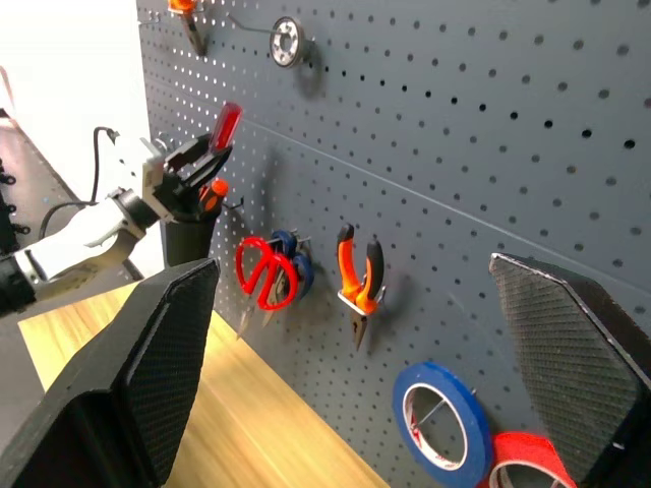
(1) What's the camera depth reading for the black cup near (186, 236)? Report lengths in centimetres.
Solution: Roughly 54.3 cm from the viewpoint.
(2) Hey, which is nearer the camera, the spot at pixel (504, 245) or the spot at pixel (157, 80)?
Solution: Closer: the spot at pixel (504, 245)
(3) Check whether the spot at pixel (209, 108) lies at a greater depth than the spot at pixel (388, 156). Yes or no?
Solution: Yes
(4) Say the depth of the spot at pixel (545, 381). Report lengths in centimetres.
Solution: The camera is 8.2 cm from the spot at pixel (545, 381).
